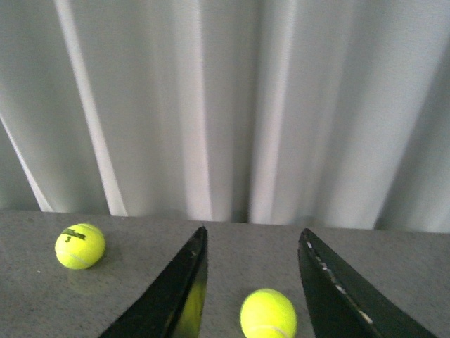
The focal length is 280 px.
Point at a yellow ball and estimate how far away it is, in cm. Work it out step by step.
Pixel: (268, 314)
Edges: (240, 313), (295, 313)
Apparent size = 295 - 240 = 55 px
True size ≈ 6.6 cm
Depth = focal length * true size / apparent size = 280 * 6.6 / 55 = 33.6 cm
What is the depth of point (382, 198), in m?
0.490
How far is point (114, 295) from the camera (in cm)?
40.1
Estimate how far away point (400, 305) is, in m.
0.394
